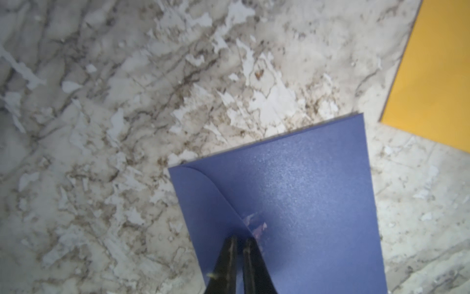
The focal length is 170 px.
The Euclidean distance from the gripper fingertips to the yellow envelope seen at (428, 103) is 12.8 cm.
Aligning the TCP with the blue envelope seen at (284, 190) requires a shift to the right.
Aligning the fingers with the blue envelope seen at (284, 190), as seen in the wrist camera, takes a vertical move of 2.6 cm up.
The axial distance from the jaws to the blue envelope seen at (284, 190) is 1.2 cm.
